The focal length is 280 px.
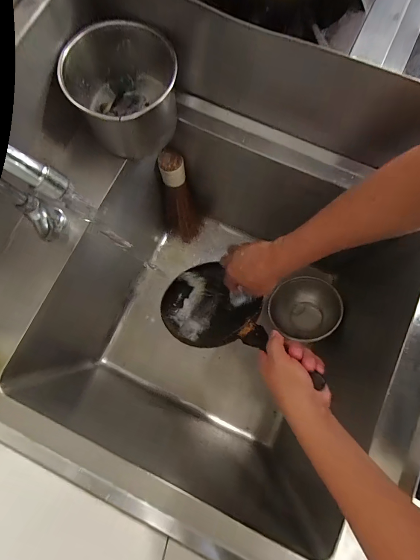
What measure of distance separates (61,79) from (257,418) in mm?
771

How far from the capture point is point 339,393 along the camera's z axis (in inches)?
29.10

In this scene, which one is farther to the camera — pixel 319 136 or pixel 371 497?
pixel 319 136

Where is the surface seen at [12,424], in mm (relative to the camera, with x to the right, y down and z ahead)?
(-277, 202, 391)

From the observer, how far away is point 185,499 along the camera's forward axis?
0.372 m

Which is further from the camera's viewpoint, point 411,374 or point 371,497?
point 411,374

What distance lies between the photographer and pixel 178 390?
2.348ft

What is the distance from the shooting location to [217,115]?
0.476m

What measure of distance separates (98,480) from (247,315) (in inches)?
14.07

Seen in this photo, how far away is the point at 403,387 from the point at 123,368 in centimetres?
60.5

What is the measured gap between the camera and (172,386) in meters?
0.717

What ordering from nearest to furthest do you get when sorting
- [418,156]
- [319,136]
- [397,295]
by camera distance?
[418,156], [319,136], [397,295]

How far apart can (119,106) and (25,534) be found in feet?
1.872

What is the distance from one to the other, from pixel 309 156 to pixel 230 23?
21.5 cm

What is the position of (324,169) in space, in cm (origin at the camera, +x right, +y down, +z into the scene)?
(18.9, -18.3, 46.2)

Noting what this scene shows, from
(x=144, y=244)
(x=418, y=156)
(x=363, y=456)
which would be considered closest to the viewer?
(x=418, y=156)

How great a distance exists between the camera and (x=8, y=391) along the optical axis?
0.402 meters

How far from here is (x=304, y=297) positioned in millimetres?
763

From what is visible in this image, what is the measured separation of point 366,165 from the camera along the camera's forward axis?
448 mm

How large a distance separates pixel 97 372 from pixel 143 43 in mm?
646

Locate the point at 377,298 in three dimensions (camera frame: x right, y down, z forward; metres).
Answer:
(0.430, 0.049, 0.717)

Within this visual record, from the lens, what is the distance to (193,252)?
797 millimetres
